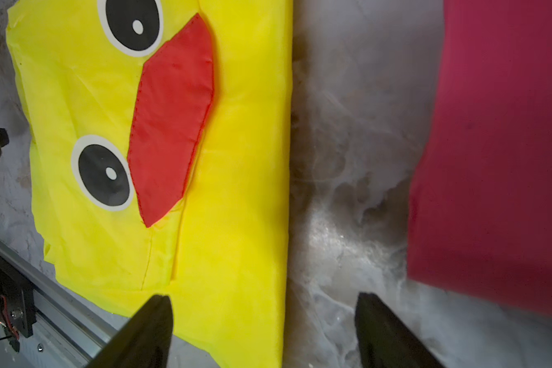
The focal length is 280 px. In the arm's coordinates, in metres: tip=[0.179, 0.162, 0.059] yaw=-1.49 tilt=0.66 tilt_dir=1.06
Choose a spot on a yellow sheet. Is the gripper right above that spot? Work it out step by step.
Yellow sheet: at (209, 257)
Where the gripper would land: (320, 251)
Error right in the image: about -0.059 m
Error up in the image: about -0.013 m
Image right, in the arm's axes = (cos(yaw), sin(yaw)) = (cos(-1.49), sin(-1.49)) = (0.081, -0.997)
Image up, in the arm's axes = (-sin(yaw), cos(yaw)) = (0.997, 0.081)
Move = error right * image right + error up * image up = -0.059 * (0.081, -0.997) + (-0.013) * (0.997, 0.081) = (-0.018, 0.058) m
Goal = tip + move = (0.179, 0.162) + (-0.018, 0.058) = (0.161, 0.220) m
Length of the move = sqrt((-0.018)^2 + 0.058^2) = 0.061 m
Lined up (within 0.02 m)? 0.061 >= 0.02, so no
